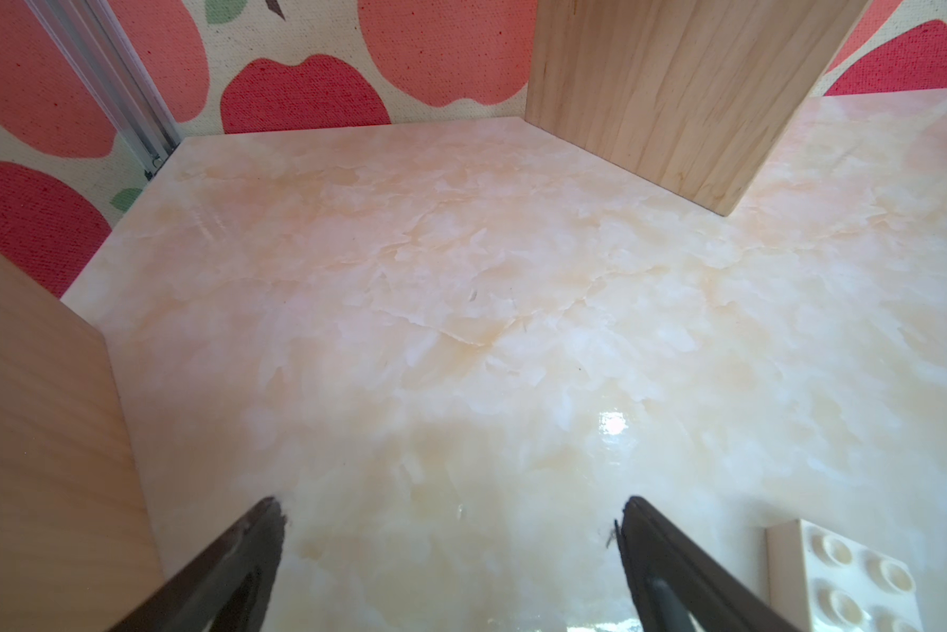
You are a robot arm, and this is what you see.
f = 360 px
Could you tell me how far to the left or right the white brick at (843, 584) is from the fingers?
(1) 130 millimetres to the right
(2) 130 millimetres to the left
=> 1
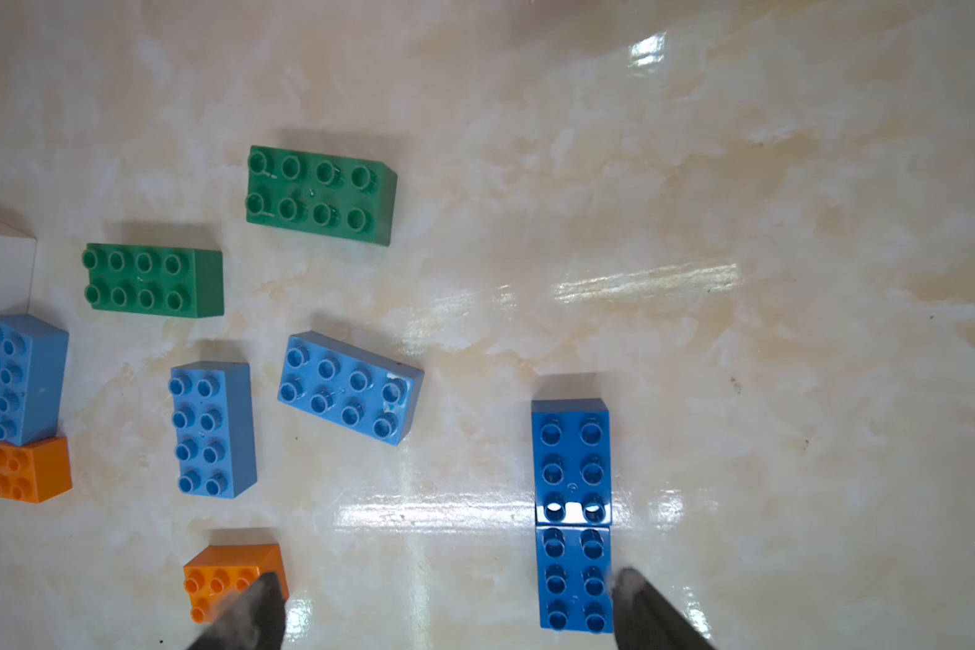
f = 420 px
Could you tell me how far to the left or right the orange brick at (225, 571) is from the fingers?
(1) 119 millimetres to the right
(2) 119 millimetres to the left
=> 2
